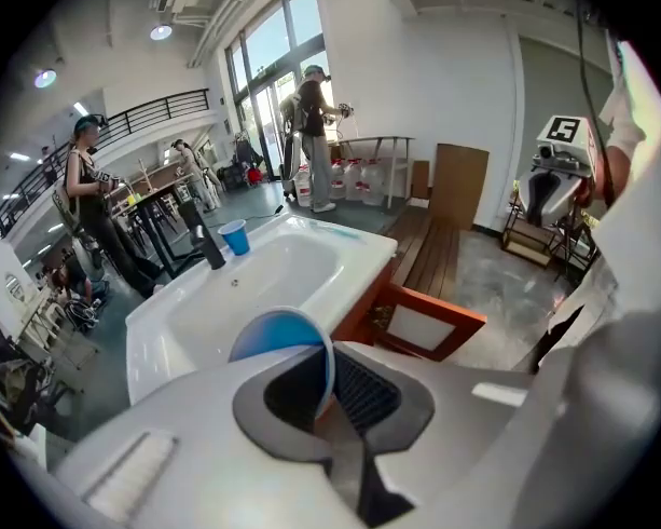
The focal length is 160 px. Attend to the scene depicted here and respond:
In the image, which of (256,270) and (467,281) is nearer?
(256,270)

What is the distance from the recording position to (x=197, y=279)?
0.338 m

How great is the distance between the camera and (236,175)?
12.851 ft

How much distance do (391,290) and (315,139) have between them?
156.3 cm

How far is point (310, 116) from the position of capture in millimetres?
1153

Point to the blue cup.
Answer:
[280, 337]

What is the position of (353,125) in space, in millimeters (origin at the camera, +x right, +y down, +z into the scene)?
(318, -1928, 1846)

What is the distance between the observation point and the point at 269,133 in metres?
3.147

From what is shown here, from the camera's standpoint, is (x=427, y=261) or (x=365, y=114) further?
(x=365, y=114)

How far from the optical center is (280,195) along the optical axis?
2670 mm

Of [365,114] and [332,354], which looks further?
[365,114]

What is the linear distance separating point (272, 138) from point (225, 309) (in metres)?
4.384

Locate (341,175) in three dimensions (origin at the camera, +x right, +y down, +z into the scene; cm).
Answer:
(14.0, -115.0, 194.3)

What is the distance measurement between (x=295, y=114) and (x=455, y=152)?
1748 mm

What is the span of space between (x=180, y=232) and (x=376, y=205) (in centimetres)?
309.6

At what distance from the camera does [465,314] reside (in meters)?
0.312

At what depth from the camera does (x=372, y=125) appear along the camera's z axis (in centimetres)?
171.5

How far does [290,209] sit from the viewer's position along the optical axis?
2.057 m
